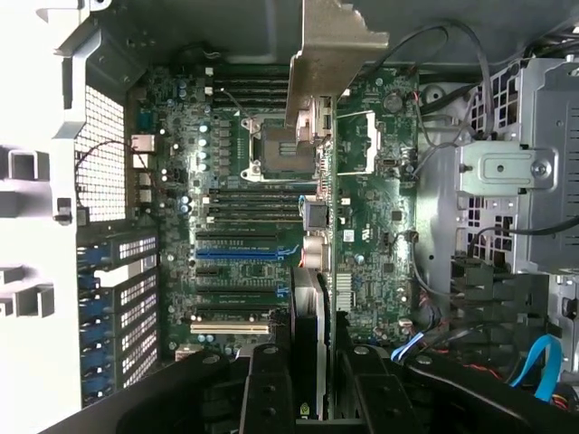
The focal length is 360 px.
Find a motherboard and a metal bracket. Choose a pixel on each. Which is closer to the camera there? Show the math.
Motherboard: at (232, 193), depth ≈ 39.0 cm
Metal bracket: at (495, 169), depth ≈ 31.5 cm
Comparison: 31.5 < 39.0
Answer: metal bracket
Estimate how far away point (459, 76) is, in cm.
40.2
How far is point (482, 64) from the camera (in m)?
0.306
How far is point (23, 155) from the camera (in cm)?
37.1
